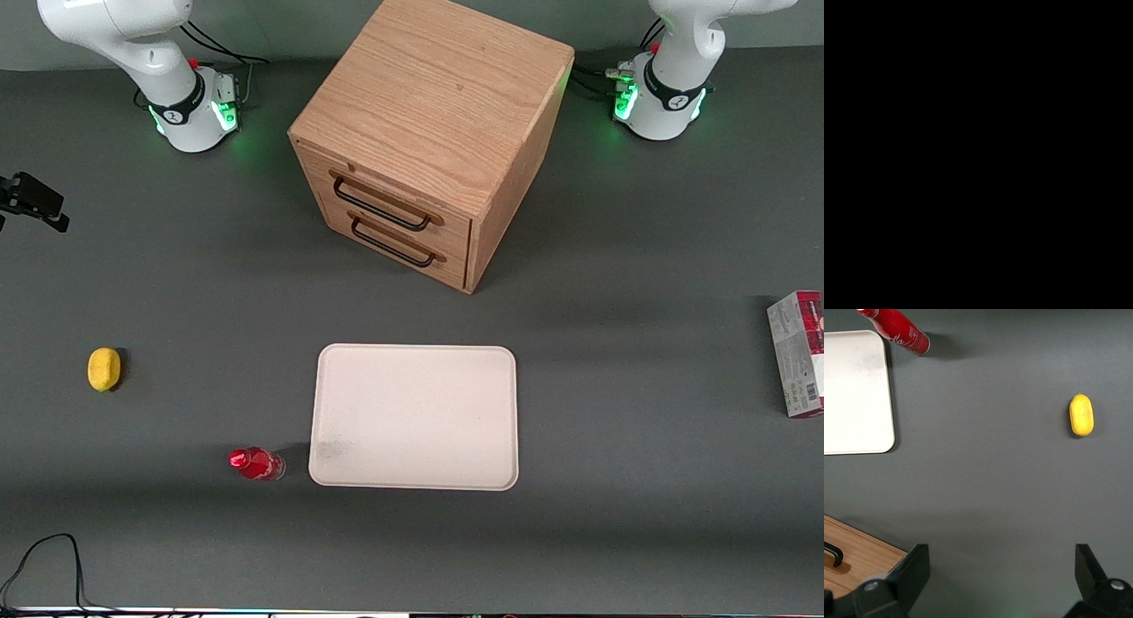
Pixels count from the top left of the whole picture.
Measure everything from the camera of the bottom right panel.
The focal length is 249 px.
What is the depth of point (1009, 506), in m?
0.582
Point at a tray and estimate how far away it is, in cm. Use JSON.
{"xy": [846, 393], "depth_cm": 55.5}
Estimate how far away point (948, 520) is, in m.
0.592
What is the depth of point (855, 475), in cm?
58.3
